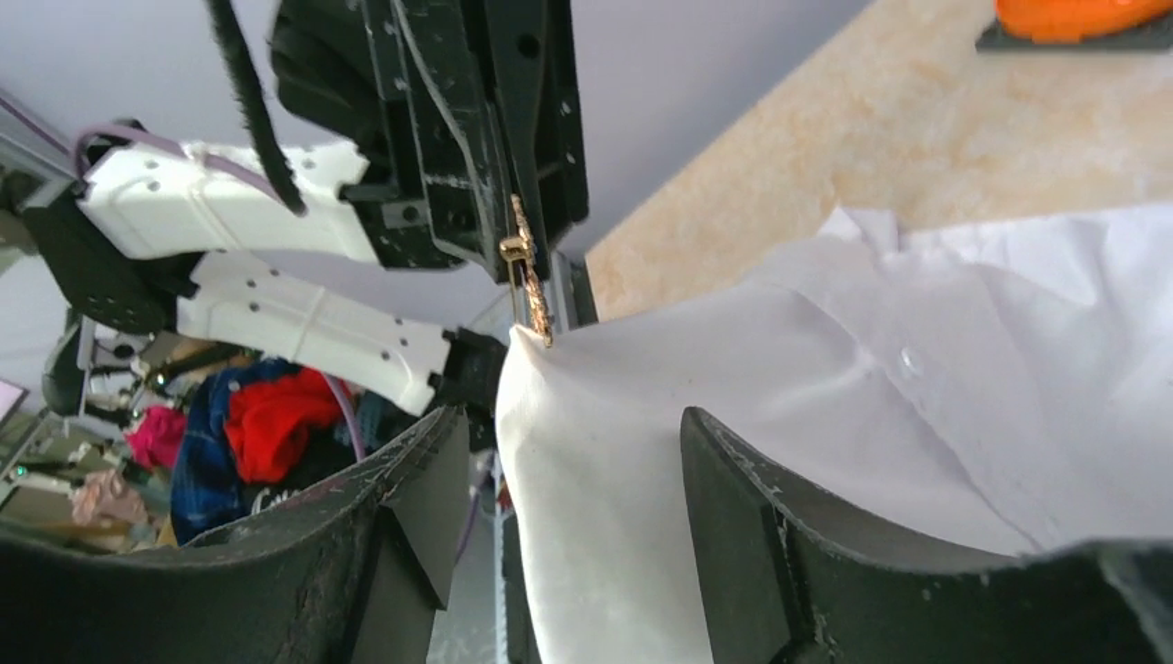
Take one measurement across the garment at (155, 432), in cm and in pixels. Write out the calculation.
Physical span ≈ 27.0 cm
Edges: (144, 466), (164, 407)
Apparent span = sqrt((164 - 144)^2 + (466 - 407)^2) = 62 px
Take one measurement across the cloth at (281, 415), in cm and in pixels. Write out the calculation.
Physical span ≈ 10.6 cm
Edges: (272, 382), (296, 464)
Apparent span = sqrt((296 - 272)^2 + (464 - 382)^2) = 85 px
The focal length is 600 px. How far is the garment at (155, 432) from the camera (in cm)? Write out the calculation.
Depth = focal length * physical span / apparent span = 600 * 27.0 / 62 = 261.3 cm
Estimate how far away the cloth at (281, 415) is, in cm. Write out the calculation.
Depth = focal length * physical span / apparent span = 600 * 10.6 / 85 = 74.8 cm
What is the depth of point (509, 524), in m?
0.570
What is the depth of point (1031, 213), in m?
0.373
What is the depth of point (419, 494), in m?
0.103
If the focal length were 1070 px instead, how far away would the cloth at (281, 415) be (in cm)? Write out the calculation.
Depth = focal length * physical span / apparent span = 1070 * 10.6 / 85 = 133.4 cm
